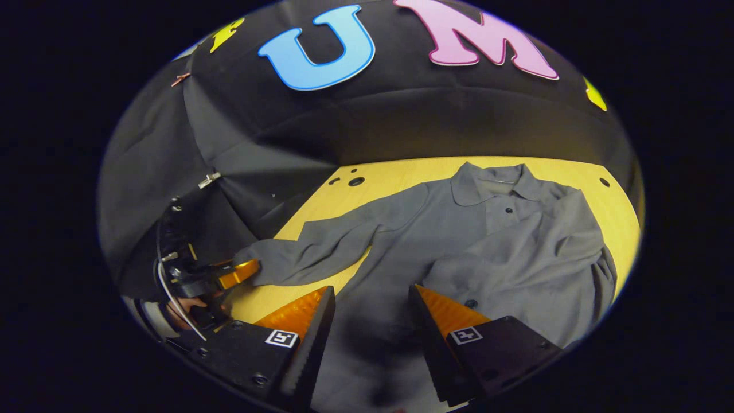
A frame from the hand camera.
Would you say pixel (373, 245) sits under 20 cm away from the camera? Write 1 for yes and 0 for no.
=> 0
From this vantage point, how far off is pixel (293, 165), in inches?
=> 23.5 in.
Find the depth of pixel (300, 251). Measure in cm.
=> 35.5 cm.
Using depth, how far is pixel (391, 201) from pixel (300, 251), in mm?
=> 235 mm.
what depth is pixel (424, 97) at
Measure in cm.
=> 35.6 cm.
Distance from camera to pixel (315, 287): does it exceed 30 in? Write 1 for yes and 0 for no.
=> 0
